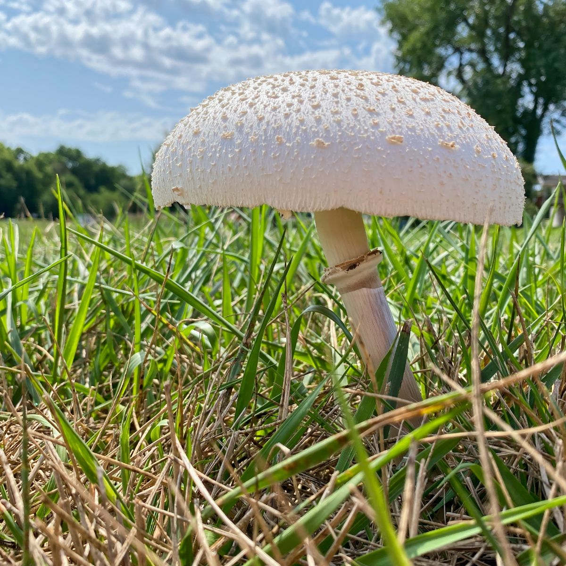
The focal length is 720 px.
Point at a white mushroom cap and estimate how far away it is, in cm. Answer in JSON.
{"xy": [341, 150], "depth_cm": 27.5}
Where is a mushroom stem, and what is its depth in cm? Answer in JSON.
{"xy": [360, 290], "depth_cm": 33.8}
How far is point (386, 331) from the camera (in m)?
0.338
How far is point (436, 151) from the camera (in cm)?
27.9
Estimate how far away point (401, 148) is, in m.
0.277
